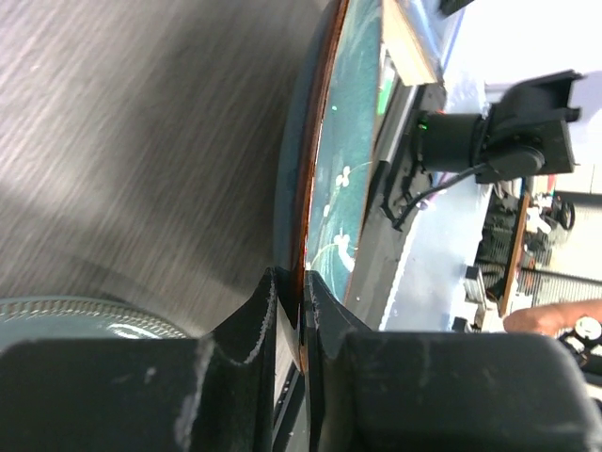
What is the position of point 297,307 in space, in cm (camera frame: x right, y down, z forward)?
(-0.1, 2.6, 12.4)

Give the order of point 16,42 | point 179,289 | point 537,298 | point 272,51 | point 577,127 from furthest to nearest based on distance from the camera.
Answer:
point 537,298
point 577,127
point 272,51
point 179,289
point 16,42

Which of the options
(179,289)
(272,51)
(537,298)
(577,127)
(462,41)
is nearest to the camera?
(179,289)

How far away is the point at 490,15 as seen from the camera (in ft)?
1.861

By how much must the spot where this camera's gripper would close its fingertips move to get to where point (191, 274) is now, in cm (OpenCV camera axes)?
(-5.2, 0.5, 3.7)

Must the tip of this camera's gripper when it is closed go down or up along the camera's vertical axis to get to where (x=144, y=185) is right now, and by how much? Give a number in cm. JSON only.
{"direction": "up", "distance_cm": 3.7}

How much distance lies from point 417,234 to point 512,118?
187 millimetres

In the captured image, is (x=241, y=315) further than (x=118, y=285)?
No

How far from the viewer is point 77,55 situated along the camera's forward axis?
13.0 cm

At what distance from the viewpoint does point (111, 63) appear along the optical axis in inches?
5.49

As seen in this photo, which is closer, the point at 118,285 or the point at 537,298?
the point at 118,285

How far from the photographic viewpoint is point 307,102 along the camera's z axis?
12.5cm

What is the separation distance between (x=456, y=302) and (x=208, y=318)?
26.22 inches

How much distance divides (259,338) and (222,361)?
43mm

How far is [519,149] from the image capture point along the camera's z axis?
1.034 feet

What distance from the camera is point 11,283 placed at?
0.404 ft

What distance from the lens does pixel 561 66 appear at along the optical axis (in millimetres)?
604

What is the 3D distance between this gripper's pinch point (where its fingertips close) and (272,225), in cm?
8.7

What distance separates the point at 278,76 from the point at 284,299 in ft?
0.475

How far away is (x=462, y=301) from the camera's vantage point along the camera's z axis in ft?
2.605

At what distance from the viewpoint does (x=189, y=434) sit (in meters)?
0.029

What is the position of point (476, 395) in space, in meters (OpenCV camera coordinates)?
(0.015, 0.014, 0.031)

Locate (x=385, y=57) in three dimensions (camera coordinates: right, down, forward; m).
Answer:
(0.069, -0.141, 0.304)

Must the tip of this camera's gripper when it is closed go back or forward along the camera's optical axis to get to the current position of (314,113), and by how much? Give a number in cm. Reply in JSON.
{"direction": "back", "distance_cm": 2.6}

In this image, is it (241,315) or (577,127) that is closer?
(241,315)

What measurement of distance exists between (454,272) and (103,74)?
677 millimetres

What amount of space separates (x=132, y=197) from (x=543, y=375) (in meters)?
0.155
